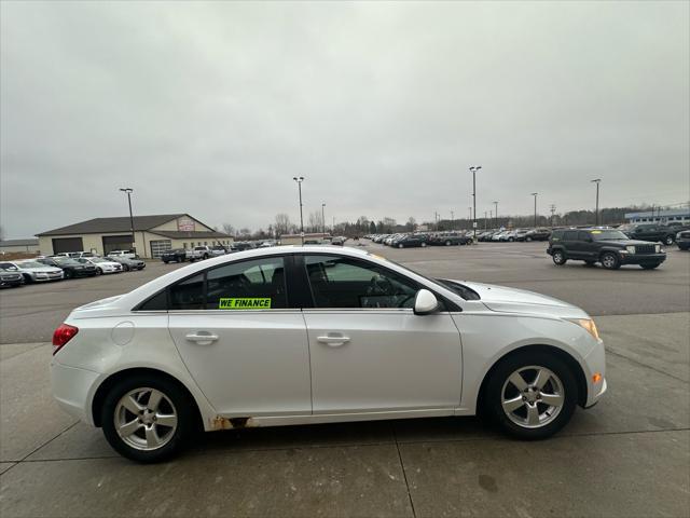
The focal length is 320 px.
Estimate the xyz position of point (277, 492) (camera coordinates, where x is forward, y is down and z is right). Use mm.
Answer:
(2172, 1604, -463)

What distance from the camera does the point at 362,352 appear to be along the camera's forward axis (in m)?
2.47

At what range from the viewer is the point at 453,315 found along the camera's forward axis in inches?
100

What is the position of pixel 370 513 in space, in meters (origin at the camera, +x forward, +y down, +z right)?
(1.99, 1.60, 0.16)

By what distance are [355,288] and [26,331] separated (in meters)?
8.18

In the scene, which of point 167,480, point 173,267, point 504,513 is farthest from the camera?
point 173,267

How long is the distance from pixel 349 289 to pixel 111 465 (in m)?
2.37

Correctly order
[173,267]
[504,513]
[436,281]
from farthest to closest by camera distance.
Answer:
[173,267] > [436,281] > [504,513]

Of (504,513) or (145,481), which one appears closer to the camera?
(504,513)

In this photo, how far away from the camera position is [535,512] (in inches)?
76.9

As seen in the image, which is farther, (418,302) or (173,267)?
(173,267)

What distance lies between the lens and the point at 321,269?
2736mm

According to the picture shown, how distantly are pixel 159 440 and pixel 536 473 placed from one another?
2.85m

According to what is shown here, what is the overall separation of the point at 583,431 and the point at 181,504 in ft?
10.5

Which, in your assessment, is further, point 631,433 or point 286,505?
point 631,433

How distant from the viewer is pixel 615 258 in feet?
43.4

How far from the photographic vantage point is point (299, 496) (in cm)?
213

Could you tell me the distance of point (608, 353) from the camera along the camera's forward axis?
4328 mm

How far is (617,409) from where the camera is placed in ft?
9.82

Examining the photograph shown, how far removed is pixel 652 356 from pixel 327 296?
15.1ft

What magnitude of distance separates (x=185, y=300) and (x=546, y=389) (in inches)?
120

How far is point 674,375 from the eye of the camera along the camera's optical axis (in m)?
3.64

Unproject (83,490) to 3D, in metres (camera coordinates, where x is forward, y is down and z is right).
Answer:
(2.28, 1.67, -1.88)
